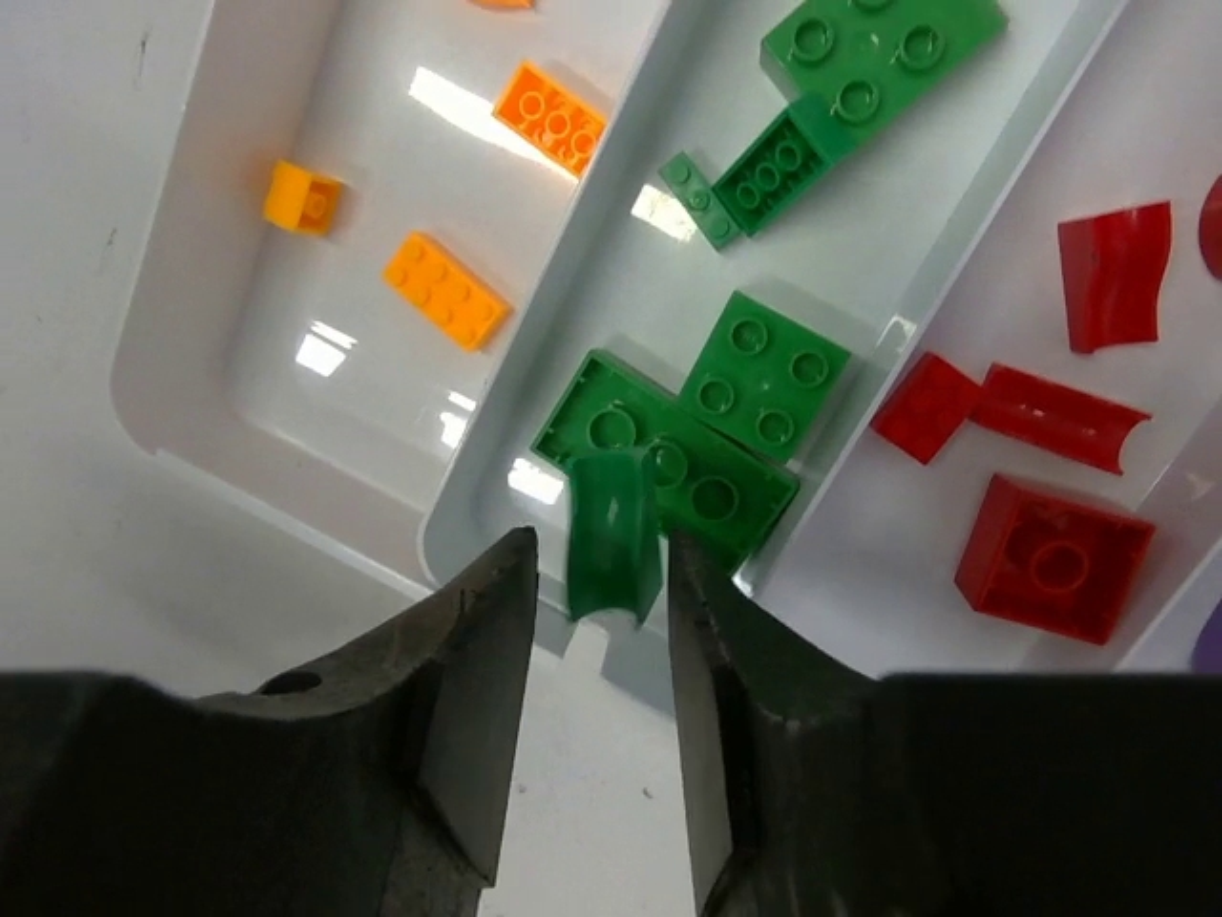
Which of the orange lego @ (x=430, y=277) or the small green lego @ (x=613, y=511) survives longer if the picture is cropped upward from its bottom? the orange lego
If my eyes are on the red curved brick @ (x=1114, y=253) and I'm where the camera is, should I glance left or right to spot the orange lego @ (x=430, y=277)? left
